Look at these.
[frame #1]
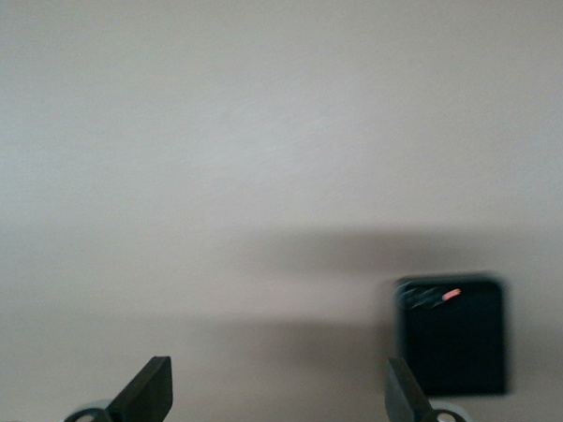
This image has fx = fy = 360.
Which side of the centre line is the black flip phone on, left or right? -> Right.
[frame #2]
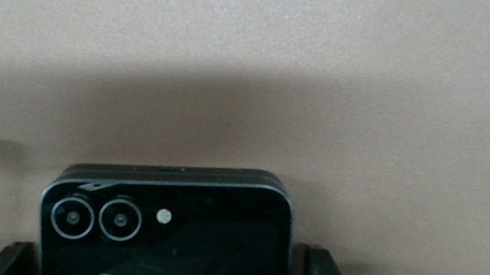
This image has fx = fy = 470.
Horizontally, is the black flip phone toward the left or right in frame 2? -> Left.
